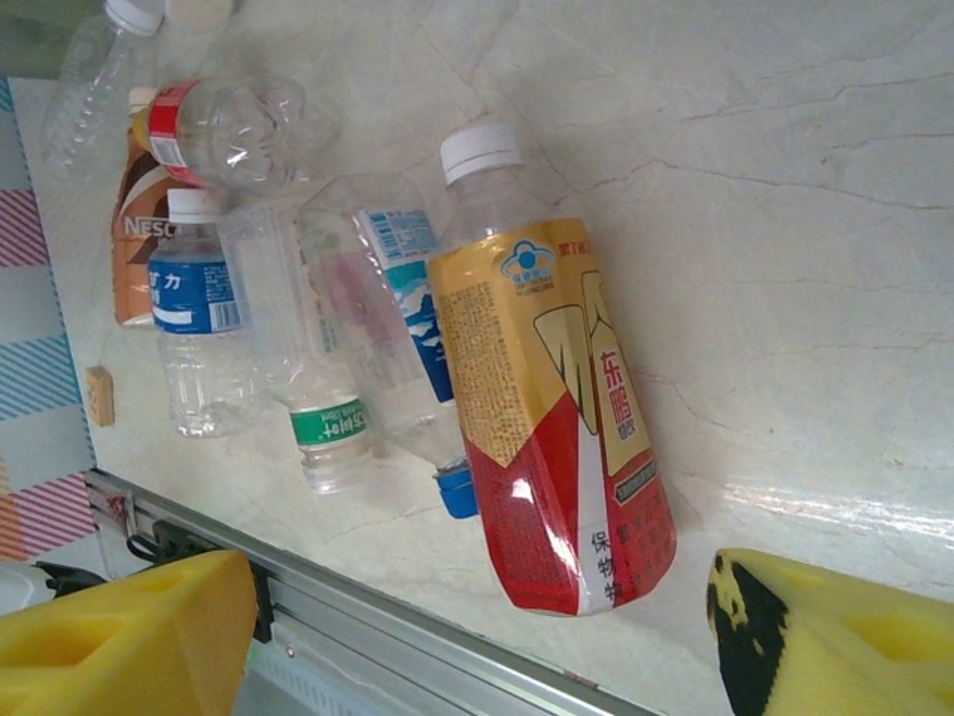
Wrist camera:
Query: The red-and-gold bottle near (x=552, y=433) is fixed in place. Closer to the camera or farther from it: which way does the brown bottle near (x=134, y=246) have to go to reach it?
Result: closer
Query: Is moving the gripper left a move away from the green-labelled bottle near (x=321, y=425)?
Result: no
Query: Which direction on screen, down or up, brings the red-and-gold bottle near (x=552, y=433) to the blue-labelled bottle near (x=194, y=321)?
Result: up
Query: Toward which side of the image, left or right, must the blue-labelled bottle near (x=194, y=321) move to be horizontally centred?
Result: right
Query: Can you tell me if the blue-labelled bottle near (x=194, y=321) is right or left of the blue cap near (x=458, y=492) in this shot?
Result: left
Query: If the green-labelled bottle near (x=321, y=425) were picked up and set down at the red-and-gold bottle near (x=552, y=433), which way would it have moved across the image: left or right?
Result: right
